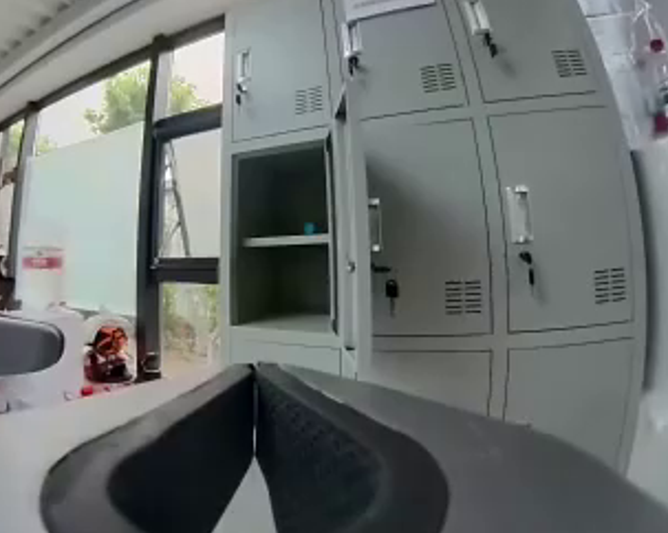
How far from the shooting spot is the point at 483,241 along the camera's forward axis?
2.090 ft

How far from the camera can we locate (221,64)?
165.4 centimetres

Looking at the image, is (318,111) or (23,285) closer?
(318,111)

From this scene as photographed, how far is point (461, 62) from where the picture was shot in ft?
2.074

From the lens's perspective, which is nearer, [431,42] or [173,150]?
[431,42]

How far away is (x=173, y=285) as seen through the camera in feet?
5.745

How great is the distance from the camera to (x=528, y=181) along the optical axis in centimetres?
61.5

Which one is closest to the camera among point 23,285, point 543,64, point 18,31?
point 543,64

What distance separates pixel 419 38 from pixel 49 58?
2.693 meters

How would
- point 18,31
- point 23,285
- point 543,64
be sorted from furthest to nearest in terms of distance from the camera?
point 18,31
point 23,285
point 543,64

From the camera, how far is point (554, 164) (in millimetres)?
602

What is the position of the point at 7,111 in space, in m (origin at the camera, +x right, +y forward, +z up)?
(-3.222, 2.065, 1.458)

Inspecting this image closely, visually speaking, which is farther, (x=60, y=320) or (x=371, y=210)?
(x=60, y=320)

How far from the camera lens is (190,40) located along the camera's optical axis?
1.665 metres

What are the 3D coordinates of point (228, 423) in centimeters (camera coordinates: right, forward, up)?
(-2.9, 9.3, -4.7)

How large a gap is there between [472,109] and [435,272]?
0.337 m

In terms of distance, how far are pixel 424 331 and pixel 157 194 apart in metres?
1.619

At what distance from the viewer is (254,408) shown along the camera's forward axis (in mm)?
107

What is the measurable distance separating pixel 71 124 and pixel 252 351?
2.627 m

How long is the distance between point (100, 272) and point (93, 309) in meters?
0.270

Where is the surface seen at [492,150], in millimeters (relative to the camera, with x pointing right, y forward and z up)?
(322, 628, 216)

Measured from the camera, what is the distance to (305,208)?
3.520 feet

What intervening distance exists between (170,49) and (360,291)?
218.4 cm
